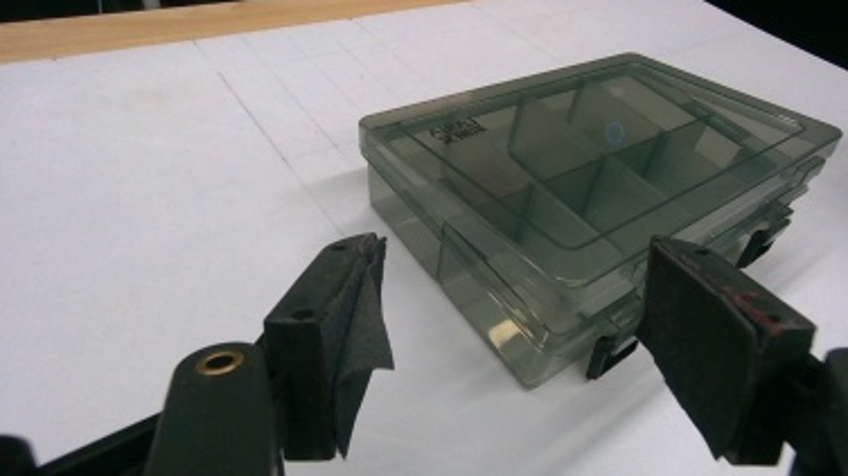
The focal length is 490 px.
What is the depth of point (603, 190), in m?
0.247
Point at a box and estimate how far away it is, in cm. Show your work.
Location: (596, 190)
Edge pixels: (418, 261), (824, 164)
Apparent size = sqrt((824 - 418)^2 + (261 - 164)^2) = 417 px
Actual size ≈ 19.9 cm
Distance = focal length * actual size / apparent size = 490 * 19.9 / 417 = 23.4 cm
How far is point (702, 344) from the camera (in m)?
0.081
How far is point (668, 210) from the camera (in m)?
0.183
